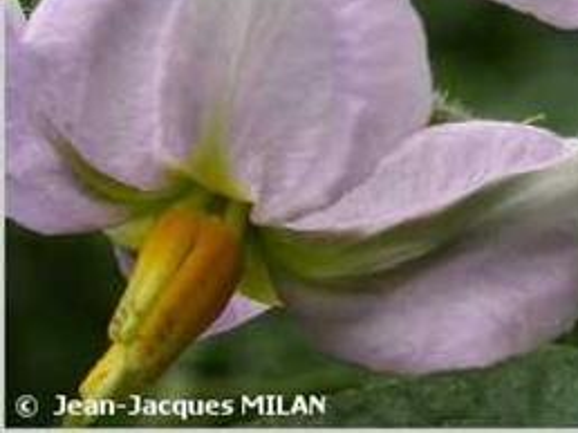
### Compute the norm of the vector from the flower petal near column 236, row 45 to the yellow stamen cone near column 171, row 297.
0.011 meters.

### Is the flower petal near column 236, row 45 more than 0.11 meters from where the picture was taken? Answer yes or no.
Yes.

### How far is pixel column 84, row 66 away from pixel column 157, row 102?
0.003 meters.

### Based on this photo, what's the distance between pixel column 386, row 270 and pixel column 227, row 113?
0.010 meters.

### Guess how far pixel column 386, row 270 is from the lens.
0.171 meters.

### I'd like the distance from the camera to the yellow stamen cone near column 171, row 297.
0.167 meters.

